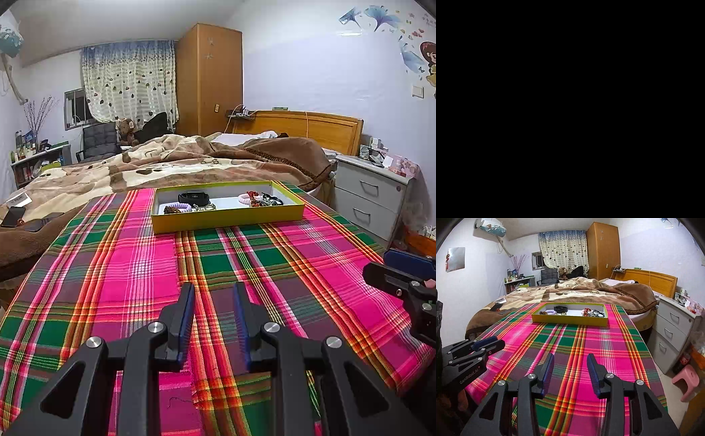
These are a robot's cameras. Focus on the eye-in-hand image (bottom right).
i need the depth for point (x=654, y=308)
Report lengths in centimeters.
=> Approximately 68.5 cm
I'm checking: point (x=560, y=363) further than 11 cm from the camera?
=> Yes
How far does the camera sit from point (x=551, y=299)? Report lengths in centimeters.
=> Approximately 91.6 cm
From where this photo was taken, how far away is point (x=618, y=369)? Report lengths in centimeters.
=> Approximately 18.6 cm
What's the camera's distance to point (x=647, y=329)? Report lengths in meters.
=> Approximately 0.827 m
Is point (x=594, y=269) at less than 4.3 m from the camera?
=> Yes
